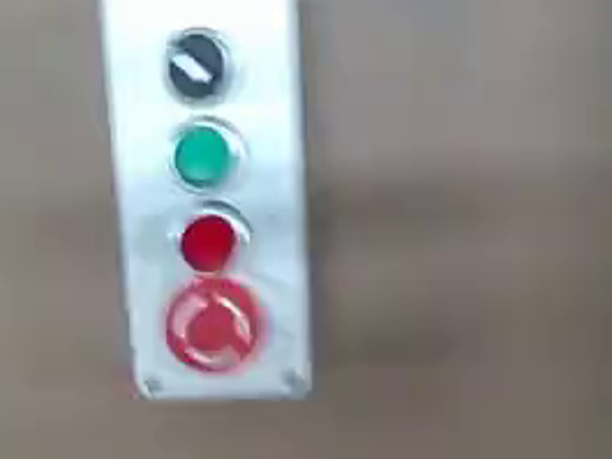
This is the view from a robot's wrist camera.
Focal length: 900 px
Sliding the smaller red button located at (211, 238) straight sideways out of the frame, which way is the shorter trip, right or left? Left.
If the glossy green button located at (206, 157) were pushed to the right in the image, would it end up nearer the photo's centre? Yes.
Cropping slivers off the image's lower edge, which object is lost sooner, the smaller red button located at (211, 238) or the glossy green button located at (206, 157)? The smaller red button.
